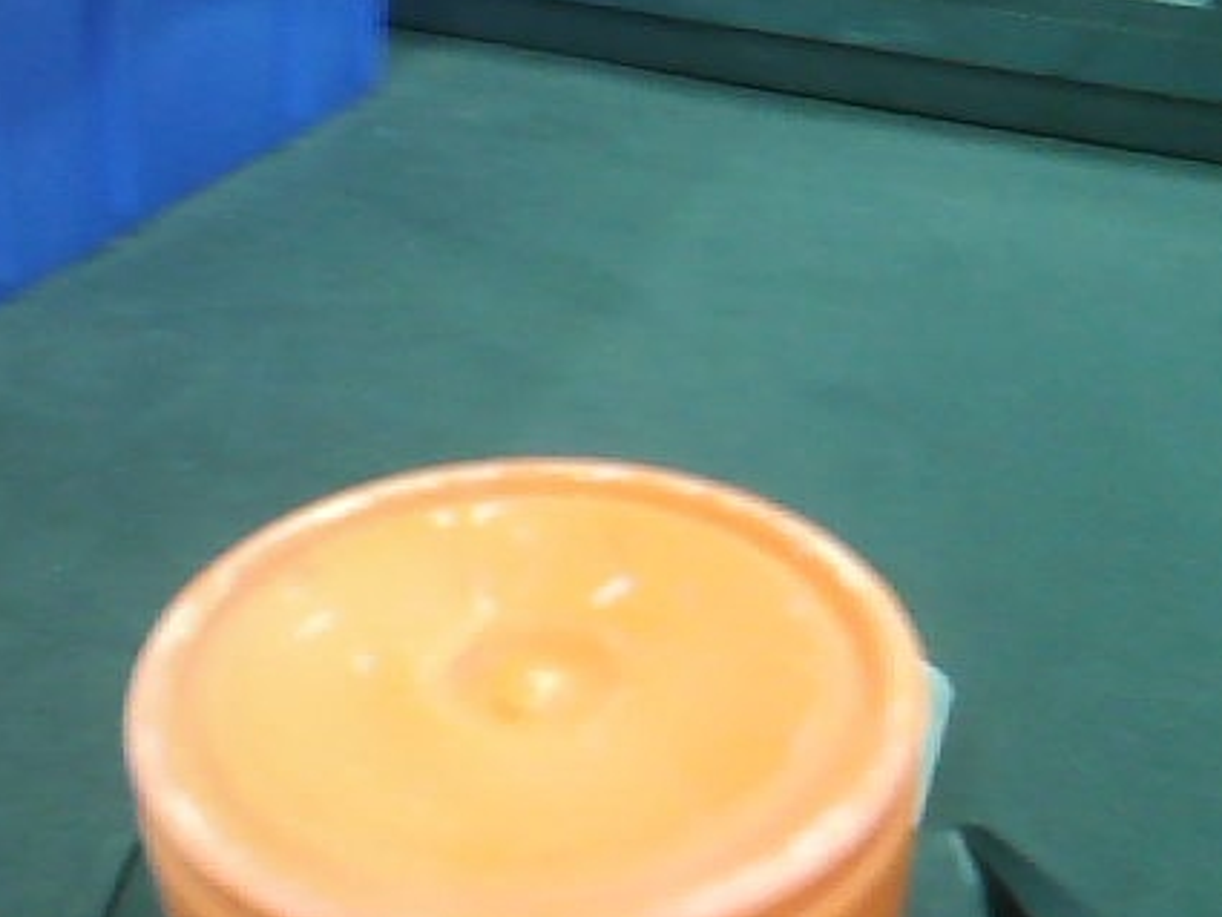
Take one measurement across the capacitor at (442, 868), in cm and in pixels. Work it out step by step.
Physical size ~ 3.9 cm
Edge pixels: (153, 868), (910, 868)
Apparent size = 910 - 153 = 757 px
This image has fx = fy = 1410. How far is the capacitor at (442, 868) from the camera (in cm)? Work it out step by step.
Distance = focal length * physical size / apparent size = 1410 * 3.9 / 757 = 7.3 cm
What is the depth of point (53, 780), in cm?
44.4
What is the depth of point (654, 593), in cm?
8.6
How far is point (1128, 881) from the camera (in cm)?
42.6
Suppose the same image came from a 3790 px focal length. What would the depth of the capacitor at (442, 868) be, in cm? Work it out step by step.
Distance = focal length * physical size / apparent size = 3790 * 3.9 / 757 = 19.5 cm
